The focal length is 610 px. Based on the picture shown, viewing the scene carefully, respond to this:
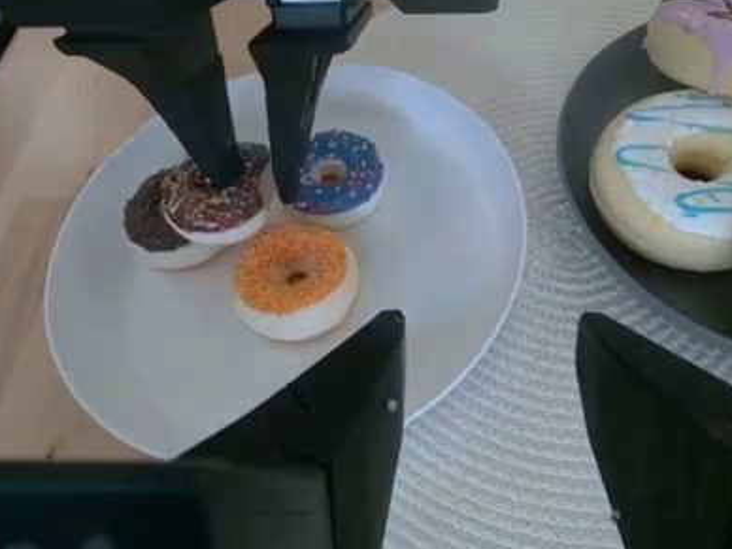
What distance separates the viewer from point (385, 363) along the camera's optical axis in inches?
3.54

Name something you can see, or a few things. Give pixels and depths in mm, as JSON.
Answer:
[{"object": "dark grey plate", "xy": [583, 200], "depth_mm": 241}, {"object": "round woven mat", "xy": [566, 434], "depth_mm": 205}, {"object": "purple mini", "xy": [336, 170], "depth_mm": 268}]

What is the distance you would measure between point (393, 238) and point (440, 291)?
1.29 inches

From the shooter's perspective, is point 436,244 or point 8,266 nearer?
point 436,244

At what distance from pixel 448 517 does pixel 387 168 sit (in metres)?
0.149

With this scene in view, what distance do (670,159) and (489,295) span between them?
0.092 meters

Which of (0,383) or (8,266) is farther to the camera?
(8,266)

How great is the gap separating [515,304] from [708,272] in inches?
2.92

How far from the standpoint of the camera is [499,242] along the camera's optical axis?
239 mm

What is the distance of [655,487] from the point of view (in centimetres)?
7.5

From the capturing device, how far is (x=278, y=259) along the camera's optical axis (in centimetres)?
23.7

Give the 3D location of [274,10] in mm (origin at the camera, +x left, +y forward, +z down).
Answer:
(27, 188, -81)

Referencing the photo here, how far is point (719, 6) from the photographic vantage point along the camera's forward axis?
23.6cm

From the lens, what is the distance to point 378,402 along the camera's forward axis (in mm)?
86

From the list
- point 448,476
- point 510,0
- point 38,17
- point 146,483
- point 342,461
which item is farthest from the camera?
point 510,0

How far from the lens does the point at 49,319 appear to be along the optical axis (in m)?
0.236

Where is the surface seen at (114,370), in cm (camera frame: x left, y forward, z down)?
(8.9, 23.3, 3.4)

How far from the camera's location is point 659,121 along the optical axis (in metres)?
0.234
